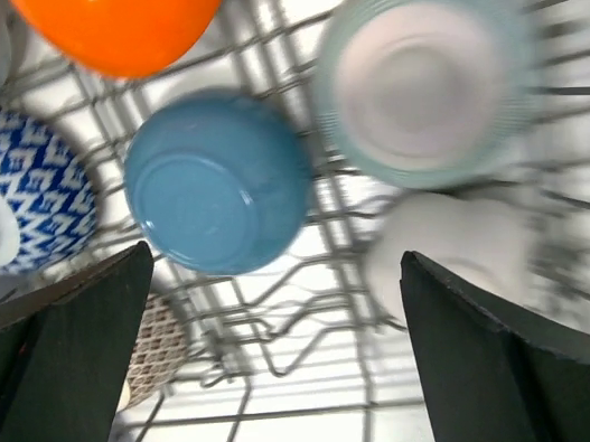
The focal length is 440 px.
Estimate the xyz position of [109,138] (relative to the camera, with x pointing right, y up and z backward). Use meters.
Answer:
(-0.123, 0.055, -0.287)

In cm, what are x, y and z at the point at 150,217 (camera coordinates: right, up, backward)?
(-8.1, 0.2, -24.5)

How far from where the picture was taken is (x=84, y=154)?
295 mm

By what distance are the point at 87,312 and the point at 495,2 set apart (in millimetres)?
187

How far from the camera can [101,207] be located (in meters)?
0.31

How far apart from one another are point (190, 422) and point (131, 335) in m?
0.31

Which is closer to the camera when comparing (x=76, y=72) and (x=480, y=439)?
(x=480, y=439)

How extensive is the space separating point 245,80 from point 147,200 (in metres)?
0.09

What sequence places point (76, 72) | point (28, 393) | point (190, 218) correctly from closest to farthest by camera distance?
1. point (28, 393)
2. point (190, 218)
3. point (76, 72)

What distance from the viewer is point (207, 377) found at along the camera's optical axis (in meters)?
0.37

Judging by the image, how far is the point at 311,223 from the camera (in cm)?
28.8

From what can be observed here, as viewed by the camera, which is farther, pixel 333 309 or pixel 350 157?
pixel 333 309

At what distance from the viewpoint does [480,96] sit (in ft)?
0.58

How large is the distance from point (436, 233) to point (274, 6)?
0.15 m

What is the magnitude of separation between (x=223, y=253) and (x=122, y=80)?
0.416 ft

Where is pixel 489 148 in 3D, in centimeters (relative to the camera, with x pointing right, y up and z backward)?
(8.8, 3.3, -19.7)

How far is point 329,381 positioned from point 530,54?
10.62 inches

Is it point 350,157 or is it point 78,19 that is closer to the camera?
point 78,19

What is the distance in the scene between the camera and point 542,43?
0.22 metres

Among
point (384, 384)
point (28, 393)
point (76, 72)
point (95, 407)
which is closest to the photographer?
point (28, 393)

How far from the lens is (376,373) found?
0.34 meters

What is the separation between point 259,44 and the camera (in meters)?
0.24

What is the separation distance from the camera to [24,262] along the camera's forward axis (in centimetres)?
28.3
